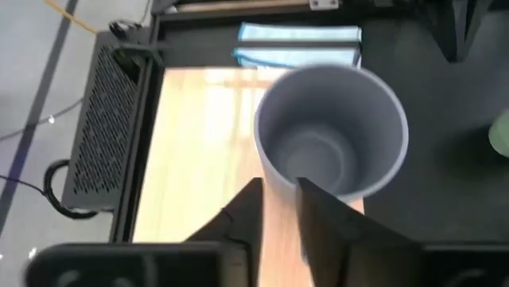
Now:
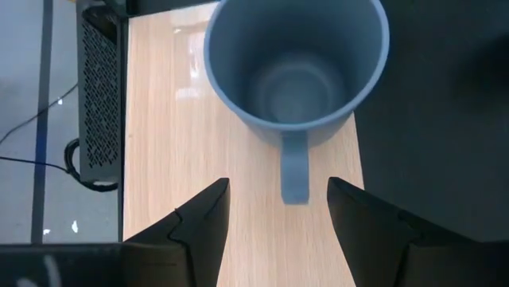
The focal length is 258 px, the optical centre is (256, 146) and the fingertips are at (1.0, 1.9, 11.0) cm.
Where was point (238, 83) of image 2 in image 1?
[269, 140]
